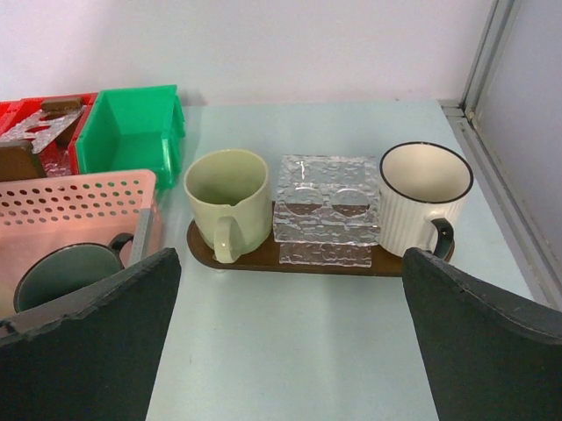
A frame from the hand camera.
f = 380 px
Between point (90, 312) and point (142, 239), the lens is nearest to point (90, 312).
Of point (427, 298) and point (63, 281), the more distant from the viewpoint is point (63, 281).
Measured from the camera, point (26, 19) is 61.1 cm away.
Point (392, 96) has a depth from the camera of 69.2 cm.
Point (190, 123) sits 65.8 cm from the camera.
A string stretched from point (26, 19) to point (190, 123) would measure 29.9 cm.
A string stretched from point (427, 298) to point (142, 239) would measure 31.4 cm.
